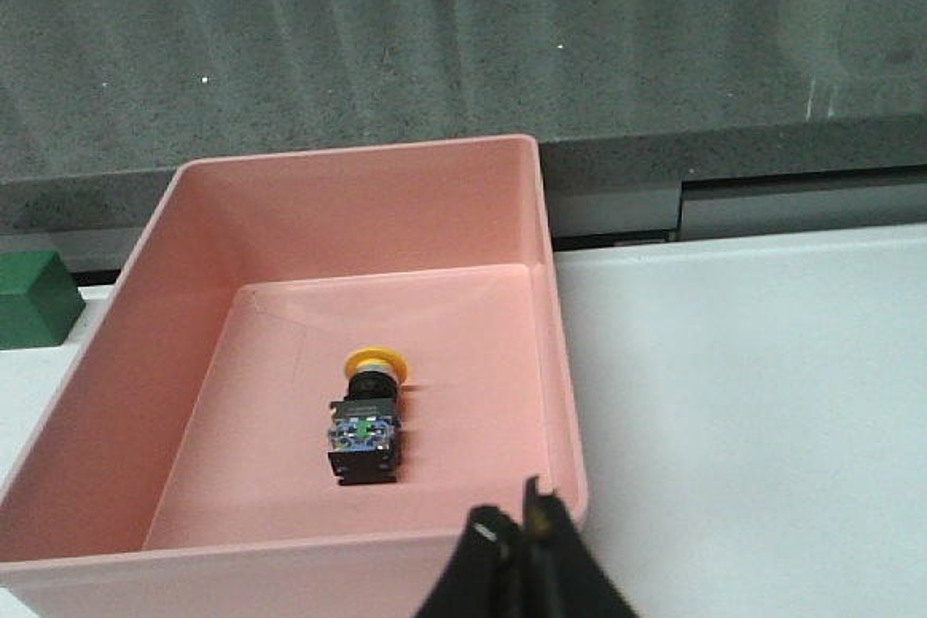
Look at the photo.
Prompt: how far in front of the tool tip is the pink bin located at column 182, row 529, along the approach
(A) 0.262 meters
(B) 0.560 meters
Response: A

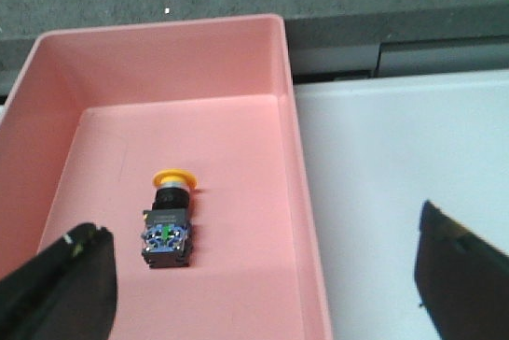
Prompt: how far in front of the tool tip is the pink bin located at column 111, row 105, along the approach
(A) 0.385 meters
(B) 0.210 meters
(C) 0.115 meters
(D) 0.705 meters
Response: A

